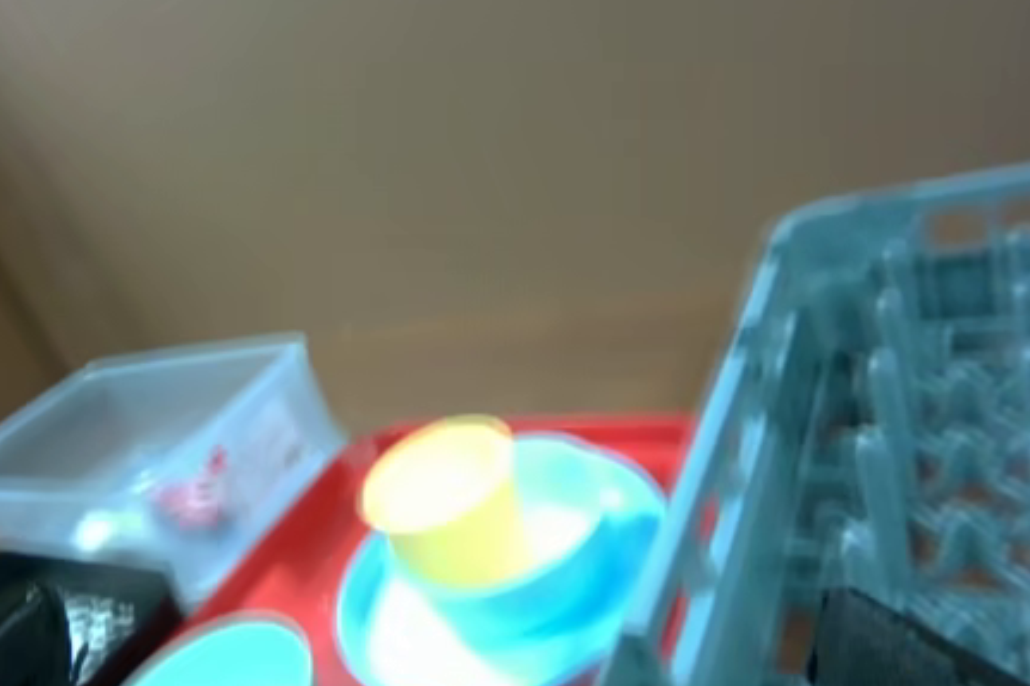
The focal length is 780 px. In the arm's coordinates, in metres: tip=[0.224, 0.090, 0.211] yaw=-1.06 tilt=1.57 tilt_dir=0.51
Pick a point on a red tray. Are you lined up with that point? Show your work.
Red tray: pixel (285, 579)
Going straight down, the gripper lands: below the image
Error right in the image ≈ -0.199 m
Error up in the image ≈ 0.321 m
Image right, in the arm's axes = (cos(yaw), sin(yaw)) = (cos(-1.06), sin(-1.06)) = (0.489, -0.872)
Image up, in the arm's axes = (-sin(yaw), cos(yaw)) = (0.872, 0.489)
Move = error right × image right + error up × image up = -0.199 × (0.489, -0.872) + 0.321 × (0.872, 0.489) = (0.183, 0.330) m
Target = tip + move = (0.224, 0.090) + (0.183, 0.330) = (0.407, 0.420) m
Length of the move = √(0.183² + 0.330²) = 0.377 m
Lined up (within 0.02 m)? 0.377 ≥ 0.02, so no
